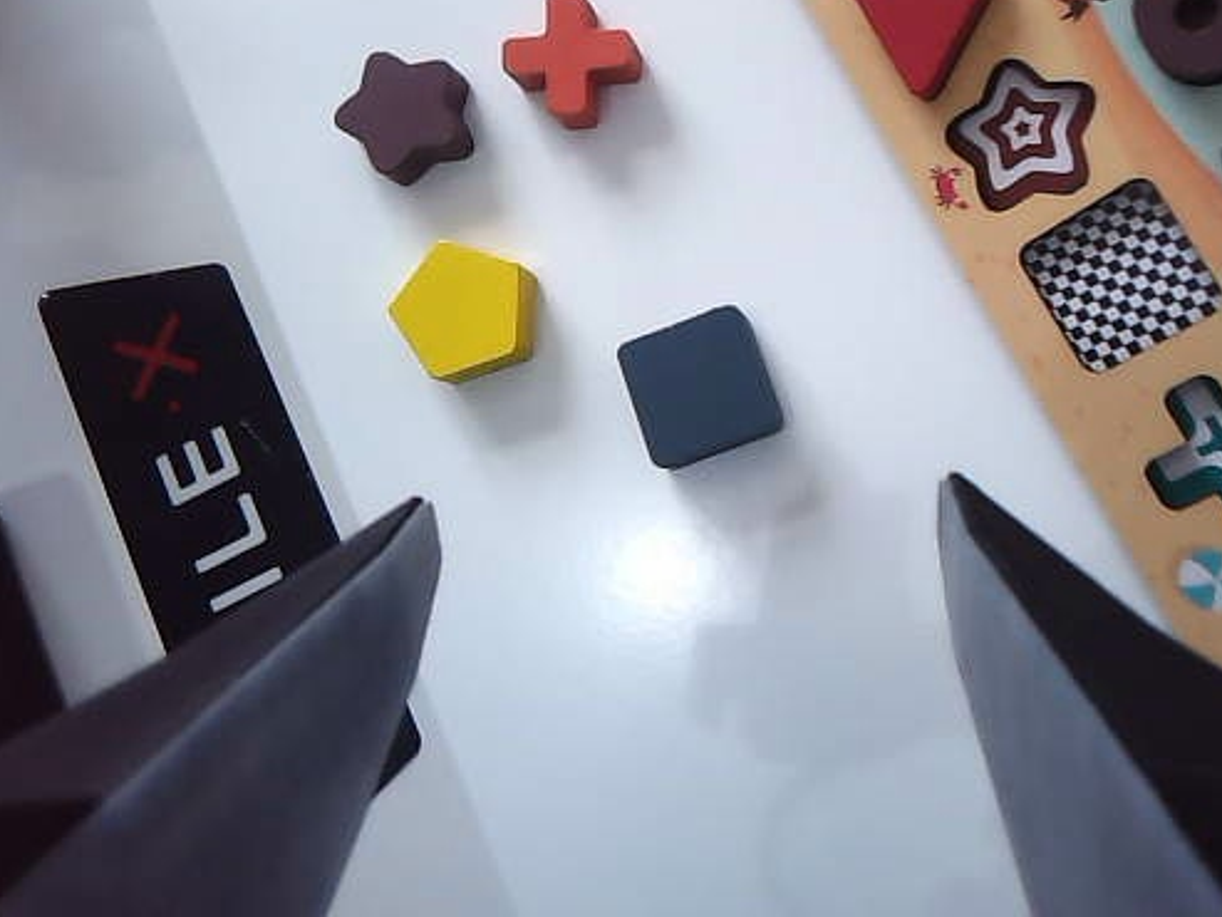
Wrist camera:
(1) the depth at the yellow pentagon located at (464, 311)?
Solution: 27.7 cm.
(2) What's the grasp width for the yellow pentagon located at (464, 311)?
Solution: 3.5 cm.
